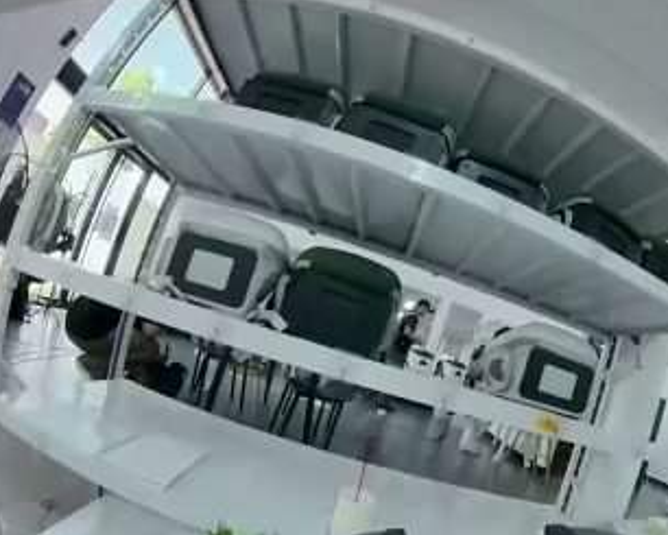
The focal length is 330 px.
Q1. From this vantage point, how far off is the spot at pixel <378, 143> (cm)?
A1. 83.9 cm

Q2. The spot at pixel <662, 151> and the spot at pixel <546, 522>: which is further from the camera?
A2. The spot at pixel <546, 522>

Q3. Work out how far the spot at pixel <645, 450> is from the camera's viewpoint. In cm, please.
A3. 46.6 cm

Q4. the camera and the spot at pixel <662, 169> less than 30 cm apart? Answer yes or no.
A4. No

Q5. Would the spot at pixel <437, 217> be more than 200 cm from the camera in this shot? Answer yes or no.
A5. No

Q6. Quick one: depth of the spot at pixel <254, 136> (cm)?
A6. 84.0 cm

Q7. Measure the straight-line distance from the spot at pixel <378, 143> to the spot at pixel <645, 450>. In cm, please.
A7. 103.8 cm

